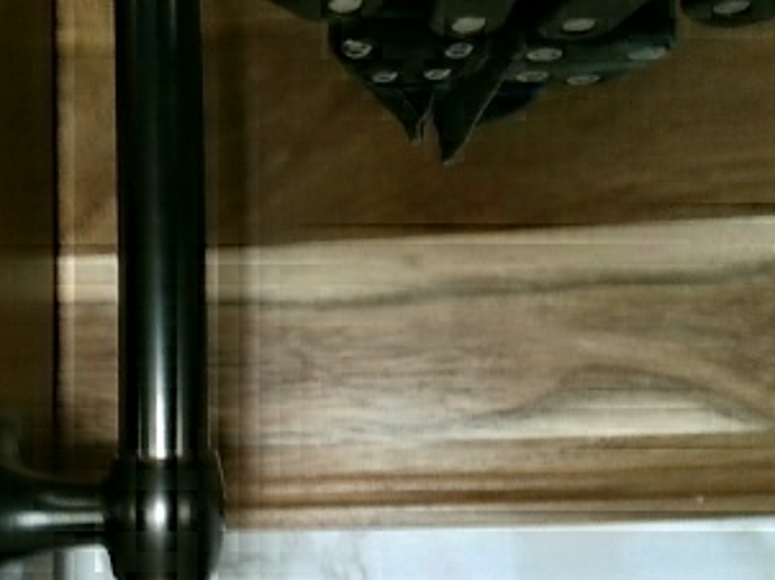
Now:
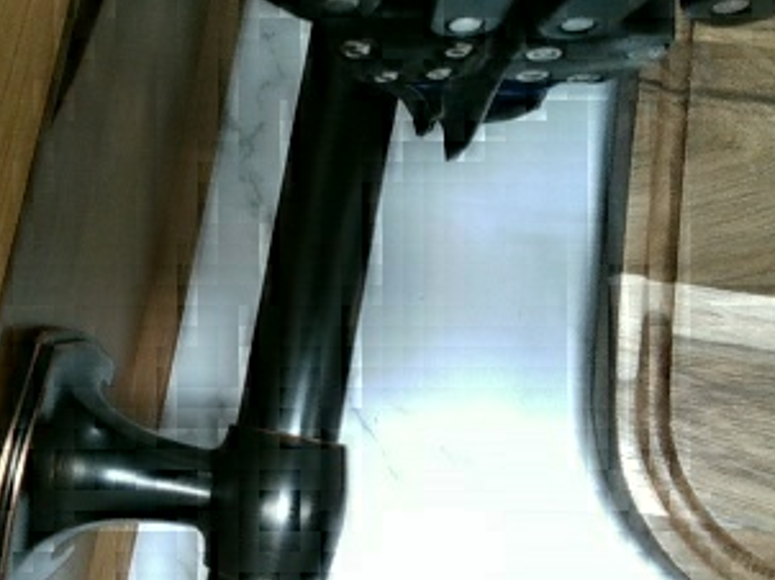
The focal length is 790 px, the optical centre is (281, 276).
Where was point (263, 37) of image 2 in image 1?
out of view
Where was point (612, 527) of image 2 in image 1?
out of view
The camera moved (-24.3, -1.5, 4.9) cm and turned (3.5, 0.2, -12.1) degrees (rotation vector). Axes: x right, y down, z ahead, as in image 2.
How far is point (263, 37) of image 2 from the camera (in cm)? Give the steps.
In image 1: out of view, so can't triangulate
Depth ~ 25.3 cm
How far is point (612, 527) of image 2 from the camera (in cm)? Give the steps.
In image 1: out of view, so can't triangulate
Depth ~ 22.1 cm
